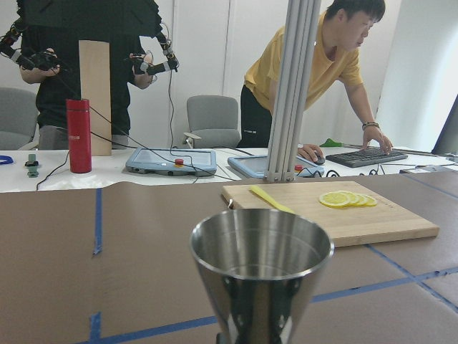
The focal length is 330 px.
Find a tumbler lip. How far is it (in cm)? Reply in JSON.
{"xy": [199, 261], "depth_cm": 16.2}
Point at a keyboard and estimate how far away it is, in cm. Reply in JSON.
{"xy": [373, 155], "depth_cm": 148.9}
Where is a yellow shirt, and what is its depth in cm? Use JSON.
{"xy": [326, 71], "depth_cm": 168.0}
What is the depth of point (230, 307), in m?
0.154
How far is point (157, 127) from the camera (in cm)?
254.7
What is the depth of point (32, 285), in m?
0.379
